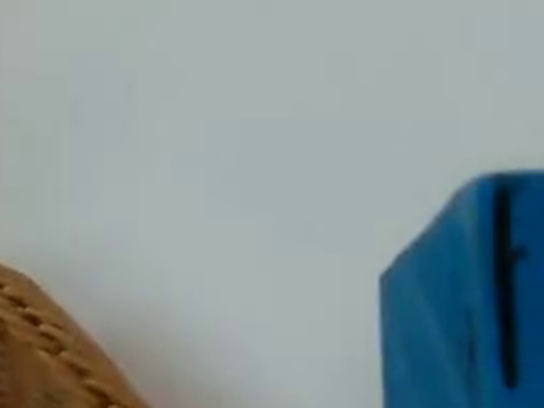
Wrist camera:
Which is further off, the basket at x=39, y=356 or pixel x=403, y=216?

pixel x=403, y=216

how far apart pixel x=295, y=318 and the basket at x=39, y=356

102 millimeters

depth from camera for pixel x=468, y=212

91 millimeters

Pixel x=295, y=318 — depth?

430 millimeters

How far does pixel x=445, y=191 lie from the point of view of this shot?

452 millimeters

